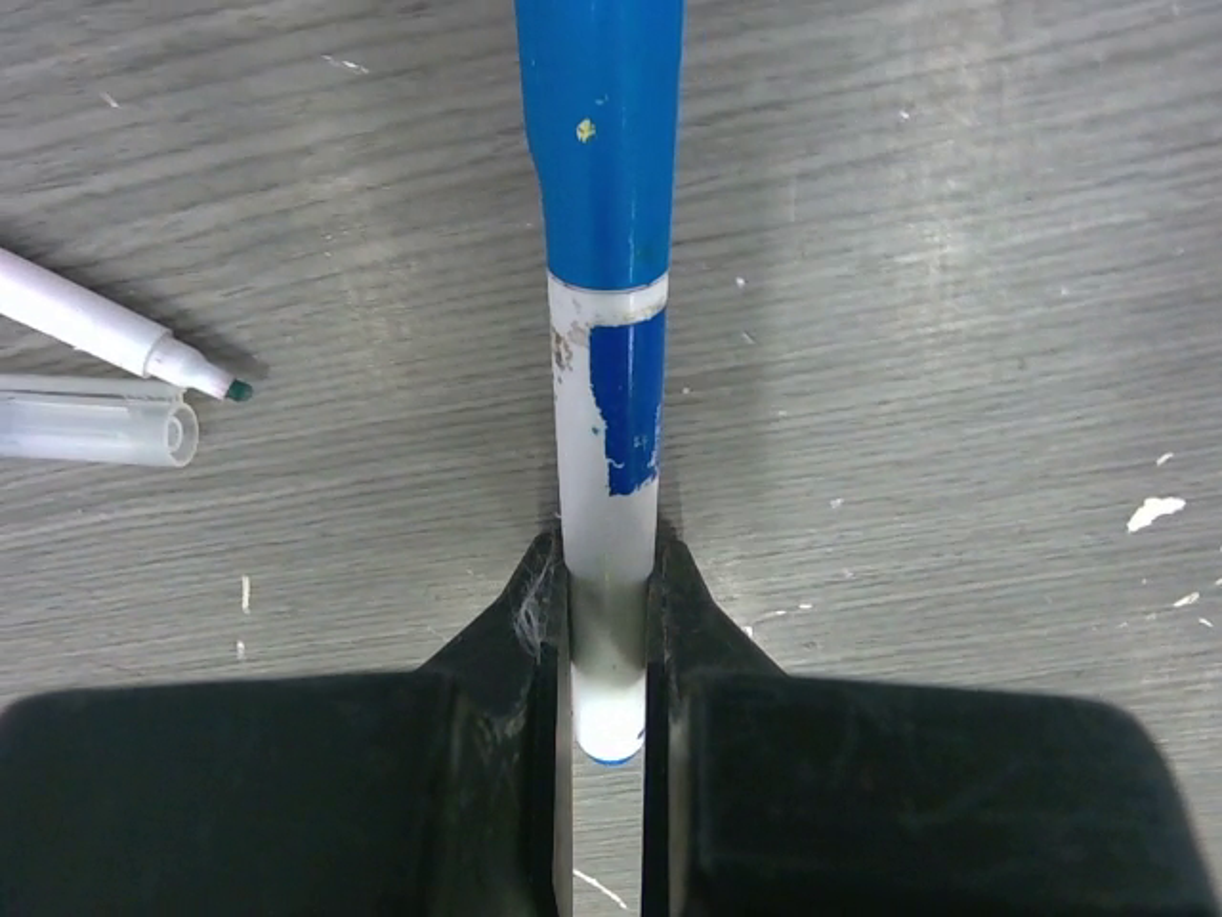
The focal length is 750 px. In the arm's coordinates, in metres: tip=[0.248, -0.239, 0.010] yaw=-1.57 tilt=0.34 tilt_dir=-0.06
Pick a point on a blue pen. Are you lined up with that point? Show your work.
Blue pen: at (600, 58)
Spot straight below the gripper: (600, 547)
Error right in the image ≈ -0.001 m
Error up in the image ≈ 0.088 m
Image right, in the arm's axes = (cos(yaw), sin(yaw)) = (cos(-1.57), sin(-1.57)) = (0.001, -1.000)
Image up, in the arm's axes = (-sin(yaw), cos(yaw)) = (1.000, 0.001)
Move = error right * image right + error up * image up = -0.001 * (0.001, -1.000) + 0.088 * (1.000, 0.001) = (0.088, 0.001) m
New position = tip + move = (0.248, -0.239) + (0.088, 0.001) = (0.336, -0.238) m
Distance to move = sqrt(0.088^2 + 0.001^2) = 0.088 m
Lined up (within 0.02 m)? 0.088 >= 0.02, so no
